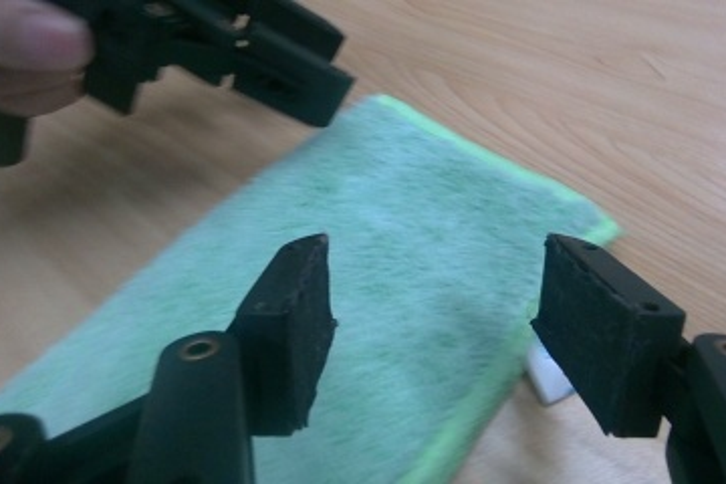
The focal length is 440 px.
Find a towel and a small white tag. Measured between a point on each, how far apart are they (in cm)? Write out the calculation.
Towel: at (406, 212), depth ~ 17.1 cm
Small white tag: at (549, 382), depth ~ 12.7 cm
Offset across the image ~ 6.6 cm
Depth offset = 17.1 - 12.7 = 4.4 cm
Straight-line distance = sqrt(offset across the image**2 + depth offset**2) = sqrt(6.6**2 + 4.4**2) = 7.9 cm
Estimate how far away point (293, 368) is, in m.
0.071
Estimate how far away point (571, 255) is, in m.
0.089
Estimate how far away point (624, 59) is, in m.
0.210
